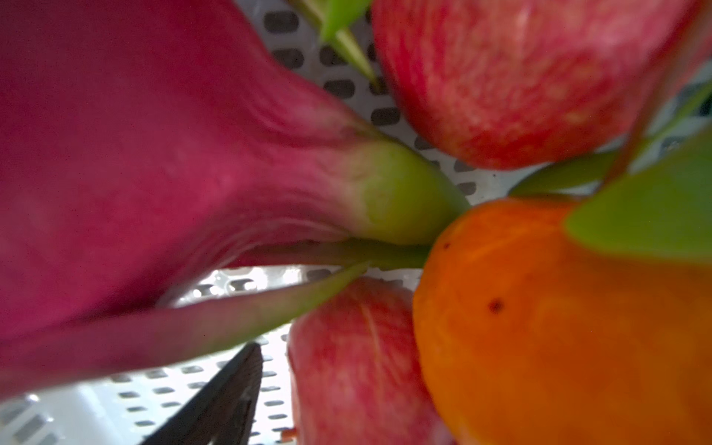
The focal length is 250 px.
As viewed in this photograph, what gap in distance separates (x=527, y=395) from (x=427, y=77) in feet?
0.169

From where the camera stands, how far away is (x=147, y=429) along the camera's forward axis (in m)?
0.125

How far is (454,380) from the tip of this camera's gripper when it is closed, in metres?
0.057

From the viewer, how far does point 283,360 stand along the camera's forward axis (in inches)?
4.67

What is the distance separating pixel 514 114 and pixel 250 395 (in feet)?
0.352

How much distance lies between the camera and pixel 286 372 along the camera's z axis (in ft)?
0.398

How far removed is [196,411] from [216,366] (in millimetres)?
64

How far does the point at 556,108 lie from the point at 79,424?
201mm

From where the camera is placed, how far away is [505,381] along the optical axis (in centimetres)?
3.7

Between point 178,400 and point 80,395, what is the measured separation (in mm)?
38

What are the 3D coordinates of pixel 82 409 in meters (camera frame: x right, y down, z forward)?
(-0.123, 0.081, 0.111)

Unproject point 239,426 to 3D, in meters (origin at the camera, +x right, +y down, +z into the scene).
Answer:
(-0.038, 0.063, 0.079)

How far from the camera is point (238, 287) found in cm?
10.5

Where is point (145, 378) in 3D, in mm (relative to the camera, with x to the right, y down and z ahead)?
(-99, 71, 115)

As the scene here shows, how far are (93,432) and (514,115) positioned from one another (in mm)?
200

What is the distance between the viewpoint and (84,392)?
111 mm

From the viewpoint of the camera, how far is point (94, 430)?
0.116 meters

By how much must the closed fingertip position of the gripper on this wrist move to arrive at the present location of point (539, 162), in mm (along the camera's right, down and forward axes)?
(39, -61, -42)

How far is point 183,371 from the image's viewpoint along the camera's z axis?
11.5cm

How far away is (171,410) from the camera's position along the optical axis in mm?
122
